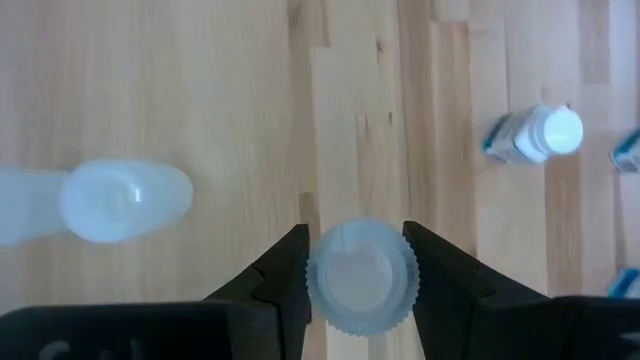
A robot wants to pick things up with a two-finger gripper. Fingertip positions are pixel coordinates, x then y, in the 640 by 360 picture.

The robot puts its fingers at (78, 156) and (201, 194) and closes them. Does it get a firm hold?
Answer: Yes

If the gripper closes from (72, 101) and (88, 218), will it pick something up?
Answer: No

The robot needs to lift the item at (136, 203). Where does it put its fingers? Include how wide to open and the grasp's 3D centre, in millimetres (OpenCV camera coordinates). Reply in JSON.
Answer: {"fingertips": [[128, 141], [148, 254]], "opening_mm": 54, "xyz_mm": [-86, 7, 150]}

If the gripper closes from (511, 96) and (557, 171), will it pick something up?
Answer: Yes

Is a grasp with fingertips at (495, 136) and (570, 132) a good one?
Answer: Yes

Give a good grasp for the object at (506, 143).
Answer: [[530, 96], [540, 173]]

